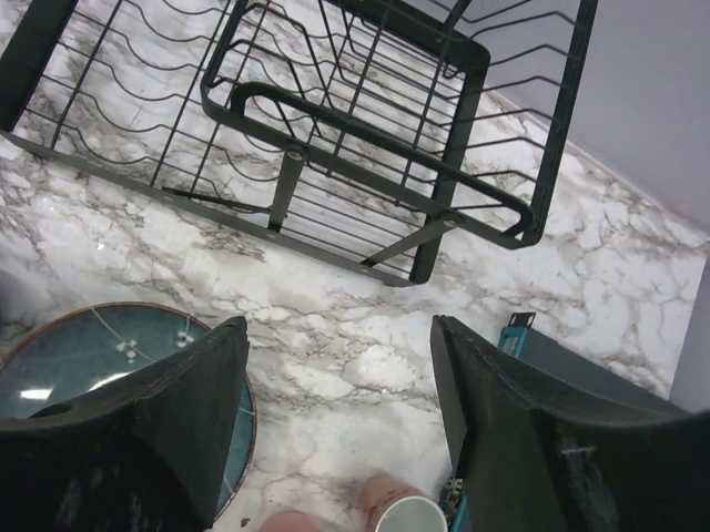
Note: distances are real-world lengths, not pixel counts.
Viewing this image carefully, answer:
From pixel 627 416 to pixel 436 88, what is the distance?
53.8cm

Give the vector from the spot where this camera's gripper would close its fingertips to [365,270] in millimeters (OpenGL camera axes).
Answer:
(13, 18, -281)

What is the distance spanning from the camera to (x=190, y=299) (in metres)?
0.429

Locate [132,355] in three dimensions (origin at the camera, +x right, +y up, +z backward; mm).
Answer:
(-196, -75, -374)

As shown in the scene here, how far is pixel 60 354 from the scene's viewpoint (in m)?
0.353

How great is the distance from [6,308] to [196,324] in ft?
0.582

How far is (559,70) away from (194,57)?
0.412 metres

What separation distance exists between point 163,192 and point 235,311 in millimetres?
134

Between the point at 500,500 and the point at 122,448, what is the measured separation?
66 mm

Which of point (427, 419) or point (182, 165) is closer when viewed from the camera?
point (182, 165)

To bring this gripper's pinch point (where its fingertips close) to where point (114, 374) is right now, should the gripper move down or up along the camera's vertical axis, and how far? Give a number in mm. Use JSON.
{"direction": "down", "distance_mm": 71}

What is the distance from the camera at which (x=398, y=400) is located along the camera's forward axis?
477mm

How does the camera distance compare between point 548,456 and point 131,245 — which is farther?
point 131,245

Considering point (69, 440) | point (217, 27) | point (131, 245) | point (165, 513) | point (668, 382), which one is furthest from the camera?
point (668, 382)

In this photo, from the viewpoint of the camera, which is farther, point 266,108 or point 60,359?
point 266,108

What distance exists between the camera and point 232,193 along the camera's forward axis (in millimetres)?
452

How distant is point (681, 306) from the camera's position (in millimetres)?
608

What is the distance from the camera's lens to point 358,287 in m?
0.479

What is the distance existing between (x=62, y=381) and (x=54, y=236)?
13.8 centimetres

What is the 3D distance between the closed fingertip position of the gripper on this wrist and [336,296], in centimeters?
32.3

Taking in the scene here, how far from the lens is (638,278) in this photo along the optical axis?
1.940 feet

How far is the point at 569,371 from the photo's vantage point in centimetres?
49.1

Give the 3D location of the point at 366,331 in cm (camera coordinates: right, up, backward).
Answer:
(0.9, -6.9, -47.6)

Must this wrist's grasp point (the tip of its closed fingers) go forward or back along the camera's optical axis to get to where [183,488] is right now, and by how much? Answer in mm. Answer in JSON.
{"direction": "back", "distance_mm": 58}

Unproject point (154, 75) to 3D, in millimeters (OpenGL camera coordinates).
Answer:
(-210, 199, -443)

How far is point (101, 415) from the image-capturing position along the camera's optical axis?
68 millimetres

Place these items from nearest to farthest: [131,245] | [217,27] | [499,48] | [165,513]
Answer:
[165,513] → [131,245] → [217,27] → [499,48]
